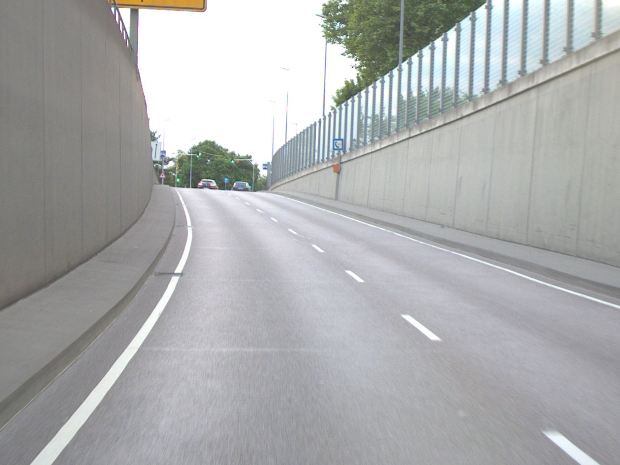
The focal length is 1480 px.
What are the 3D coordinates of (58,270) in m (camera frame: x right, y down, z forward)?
(-3.30, 0.50, 19.46)

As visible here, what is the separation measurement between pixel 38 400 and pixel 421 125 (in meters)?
47.2

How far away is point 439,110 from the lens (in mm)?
52691

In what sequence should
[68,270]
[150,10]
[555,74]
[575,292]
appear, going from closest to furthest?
[68,270] < [575,292] < [555,74] < [150,10]

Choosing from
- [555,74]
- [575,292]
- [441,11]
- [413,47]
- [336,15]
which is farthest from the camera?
[336,15]

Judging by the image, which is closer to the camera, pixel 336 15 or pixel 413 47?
pixel 413 47

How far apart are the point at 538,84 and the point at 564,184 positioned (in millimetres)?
4336

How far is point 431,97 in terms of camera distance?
55191mm

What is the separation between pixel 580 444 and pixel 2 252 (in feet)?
24.6

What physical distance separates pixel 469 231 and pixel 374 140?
2597cm

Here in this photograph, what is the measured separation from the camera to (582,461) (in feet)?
29.6

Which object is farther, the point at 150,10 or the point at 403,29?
the point at 403,29

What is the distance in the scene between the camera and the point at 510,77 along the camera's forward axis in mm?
40687

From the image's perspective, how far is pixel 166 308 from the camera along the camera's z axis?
19182 mm

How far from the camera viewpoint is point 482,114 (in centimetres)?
4337

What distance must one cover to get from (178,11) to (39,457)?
3601 centimetres

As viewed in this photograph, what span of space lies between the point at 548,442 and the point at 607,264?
62.7 ft

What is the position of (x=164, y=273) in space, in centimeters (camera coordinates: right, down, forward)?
(-253, 69, 2566)

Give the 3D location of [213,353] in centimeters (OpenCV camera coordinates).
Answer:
(-95, 118, 1451)

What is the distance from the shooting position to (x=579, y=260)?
3069 cm

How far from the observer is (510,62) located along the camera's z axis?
40703 millimetres

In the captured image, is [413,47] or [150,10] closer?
[150,10]

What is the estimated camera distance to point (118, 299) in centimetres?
1860
